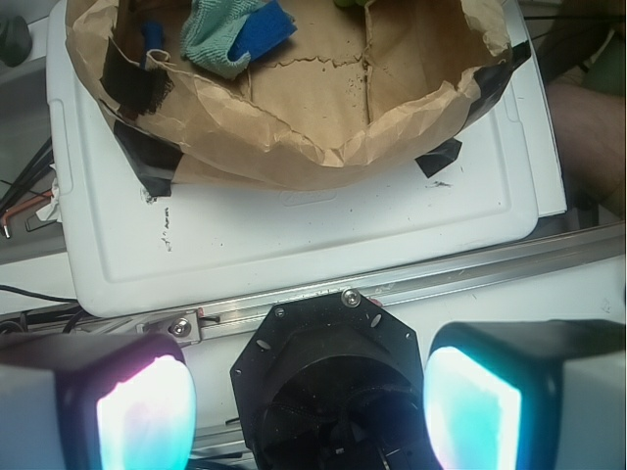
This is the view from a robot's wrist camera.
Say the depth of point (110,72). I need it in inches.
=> Roughly 4.7 inches from the viewpoint.
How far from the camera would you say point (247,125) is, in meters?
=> It's about 0.126 meters away.
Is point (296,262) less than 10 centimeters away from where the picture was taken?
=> no
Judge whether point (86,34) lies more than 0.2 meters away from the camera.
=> no
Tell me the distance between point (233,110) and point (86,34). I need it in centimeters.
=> The distance is about 6.3 centimeters.
